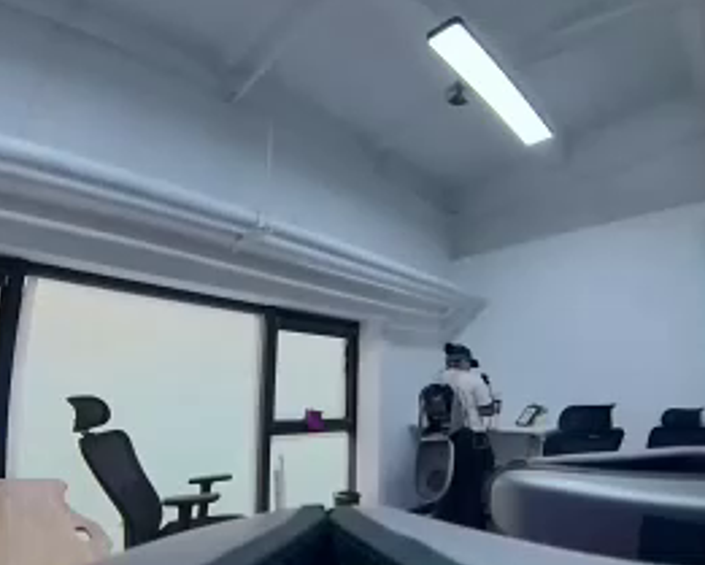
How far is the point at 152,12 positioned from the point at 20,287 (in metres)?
1.746

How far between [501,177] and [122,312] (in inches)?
138.59

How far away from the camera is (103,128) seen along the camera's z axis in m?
1.894

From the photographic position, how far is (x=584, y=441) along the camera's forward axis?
1.875m

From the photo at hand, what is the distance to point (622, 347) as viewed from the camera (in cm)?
281.0

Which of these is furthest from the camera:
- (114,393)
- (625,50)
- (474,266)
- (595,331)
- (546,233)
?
(474,266)

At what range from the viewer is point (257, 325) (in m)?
2.920

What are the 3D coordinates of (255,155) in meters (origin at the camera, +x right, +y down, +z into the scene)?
(-0.641, -0.854, 2.617)

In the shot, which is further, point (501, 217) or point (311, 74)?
point (501, 217)

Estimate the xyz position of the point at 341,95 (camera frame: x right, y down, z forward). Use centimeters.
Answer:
(-7.1, -139.4, 291.1)

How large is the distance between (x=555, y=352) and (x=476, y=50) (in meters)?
2.417

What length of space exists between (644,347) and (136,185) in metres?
3.420

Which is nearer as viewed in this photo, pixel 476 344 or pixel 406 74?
pixel 406 74

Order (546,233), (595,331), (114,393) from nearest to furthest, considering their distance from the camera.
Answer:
(114,393)
(595,331)
(546,233)

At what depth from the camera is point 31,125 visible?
160.9 cm

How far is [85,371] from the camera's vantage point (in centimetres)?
200.3

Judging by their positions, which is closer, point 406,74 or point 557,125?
point 406,74

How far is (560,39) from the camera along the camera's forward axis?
2.327 metres

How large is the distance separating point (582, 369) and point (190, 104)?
3422mm

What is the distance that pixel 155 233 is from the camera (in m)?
2.114

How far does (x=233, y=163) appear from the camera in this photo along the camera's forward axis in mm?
2482

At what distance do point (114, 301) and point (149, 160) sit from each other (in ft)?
2.816

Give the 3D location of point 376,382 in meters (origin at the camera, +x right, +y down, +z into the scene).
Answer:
(0.205, 0.826, 3.289)
